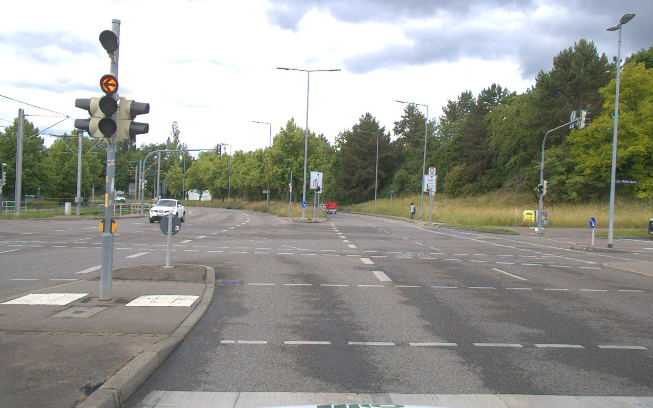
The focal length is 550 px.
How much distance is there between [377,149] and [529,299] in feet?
234

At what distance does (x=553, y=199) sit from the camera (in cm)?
5242

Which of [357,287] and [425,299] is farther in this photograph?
[357,287]

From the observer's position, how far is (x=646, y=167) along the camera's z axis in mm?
46629

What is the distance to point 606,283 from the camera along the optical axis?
1085 cm

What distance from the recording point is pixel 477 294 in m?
9.29

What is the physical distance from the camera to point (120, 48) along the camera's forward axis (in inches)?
305

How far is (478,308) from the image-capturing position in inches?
318

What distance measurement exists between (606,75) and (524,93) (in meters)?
16.2

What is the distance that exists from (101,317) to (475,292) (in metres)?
6.00

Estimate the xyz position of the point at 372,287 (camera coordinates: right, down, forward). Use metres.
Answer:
(0.74, 1.49, 9.91)

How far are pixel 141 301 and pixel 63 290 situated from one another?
1781 millimetres

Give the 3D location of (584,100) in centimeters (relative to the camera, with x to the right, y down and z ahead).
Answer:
(2481, -938, 5391)

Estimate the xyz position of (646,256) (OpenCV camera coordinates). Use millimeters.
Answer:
(10210, 1713, 17835)

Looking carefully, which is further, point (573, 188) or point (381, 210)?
point (381, 210)

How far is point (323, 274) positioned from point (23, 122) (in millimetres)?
70026

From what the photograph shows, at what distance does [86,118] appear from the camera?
7.74 metres

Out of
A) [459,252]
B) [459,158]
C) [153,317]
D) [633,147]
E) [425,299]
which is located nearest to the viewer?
[153,317]

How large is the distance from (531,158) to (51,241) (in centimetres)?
5476

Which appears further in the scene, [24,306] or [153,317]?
[24,306]

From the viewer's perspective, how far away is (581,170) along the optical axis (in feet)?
160

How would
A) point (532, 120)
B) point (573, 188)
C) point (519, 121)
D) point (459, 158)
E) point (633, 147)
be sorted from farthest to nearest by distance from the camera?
point (459, 158) > point (519, 121) > point (532, 120) > point (573, 188) > point (633, 147)

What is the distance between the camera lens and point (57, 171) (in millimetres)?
75407
